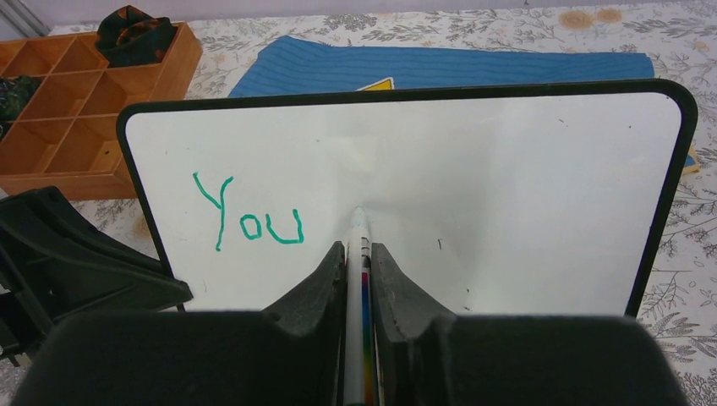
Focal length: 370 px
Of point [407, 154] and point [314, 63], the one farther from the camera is point [314, 63].
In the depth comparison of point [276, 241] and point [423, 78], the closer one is point [276, 241].
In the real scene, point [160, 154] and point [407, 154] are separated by 0.15m, point to point.
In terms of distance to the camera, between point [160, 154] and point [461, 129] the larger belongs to point [160, 154].
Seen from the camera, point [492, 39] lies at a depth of 0.47m.
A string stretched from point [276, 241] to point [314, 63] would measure 0.33m.
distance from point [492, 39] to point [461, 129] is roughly 0.37m
